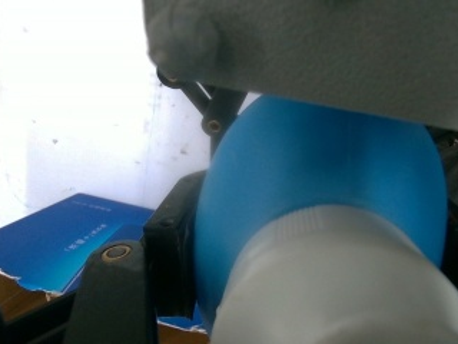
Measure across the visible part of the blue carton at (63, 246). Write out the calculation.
Physical size ≈ 15.2 cm
Opposite edges: (4, 273), (146, 209)
Apparent size = √((146 - 4)² + (273 - 209)²) = 156 px
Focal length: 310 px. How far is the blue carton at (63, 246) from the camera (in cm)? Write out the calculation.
Distance from the camera = focal length × physical size / apparent size = 310 × 15.2 / 156 = 30.2 cm
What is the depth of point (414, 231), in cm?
7.1
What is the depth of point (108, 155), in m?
0.363
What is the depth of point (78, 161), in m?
0.368
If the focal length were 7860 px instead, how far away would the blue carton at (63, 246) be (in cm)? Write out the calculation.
Distance from the camera = focal length × physical size / apparent size = 7860 × 15.2 / 156 = 765.8 cm
